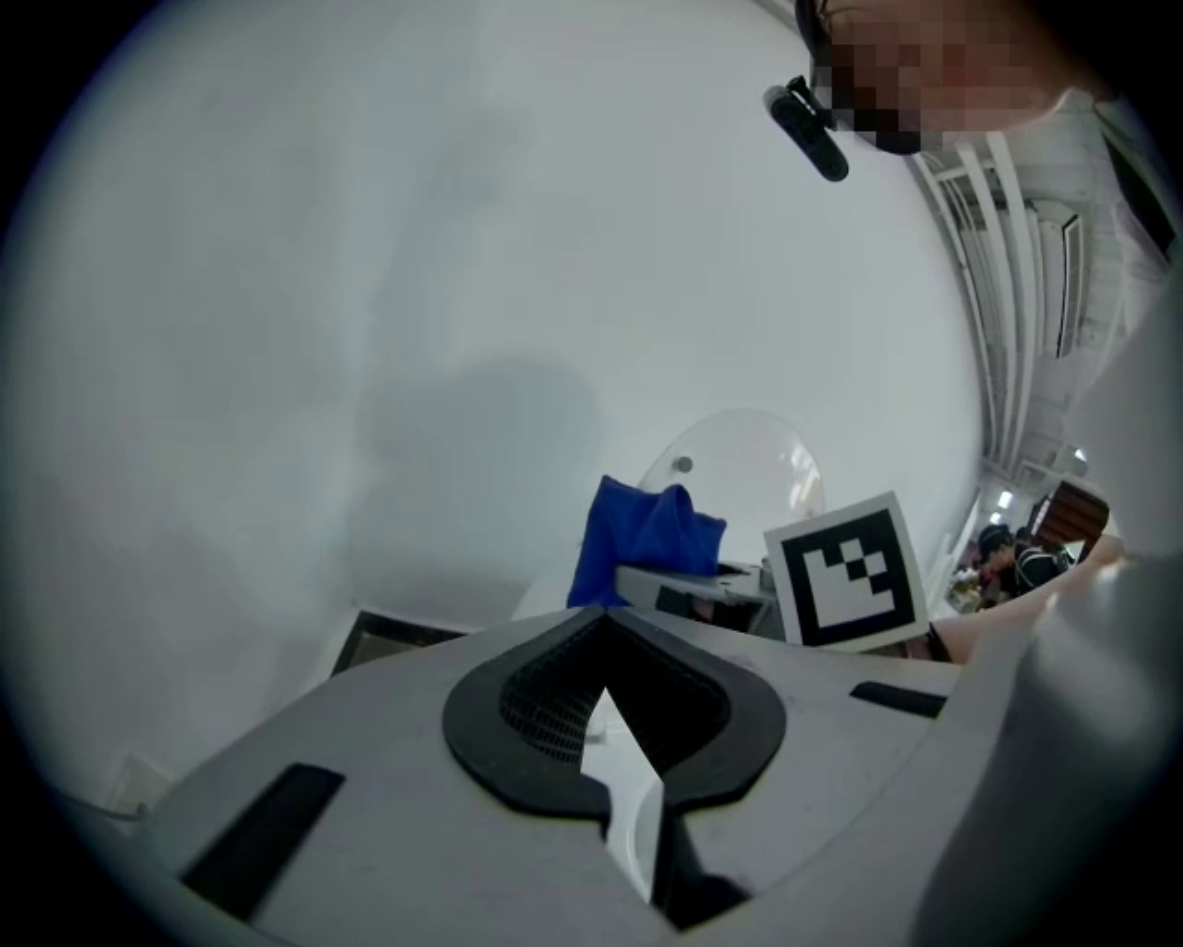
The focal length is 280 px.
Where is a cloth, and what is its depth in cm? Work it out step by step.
Location: (644, 539)
Edges: (583, 540), (717, 557)
Size in the image = √((717 - 583)² + (557 - 540)²) = 135 px
Real size ≈ 10.4 cm
Distance = focal length × real size / size in the image = 280 × 10.4 / 135 = 21.6 cm
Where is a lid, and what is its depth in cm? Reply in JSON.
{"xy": [740, 455], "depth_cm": 28.8}
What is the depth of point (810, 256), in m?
0.525
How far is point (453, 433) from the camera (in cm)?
48.0
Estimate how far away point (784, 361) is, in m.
0.603
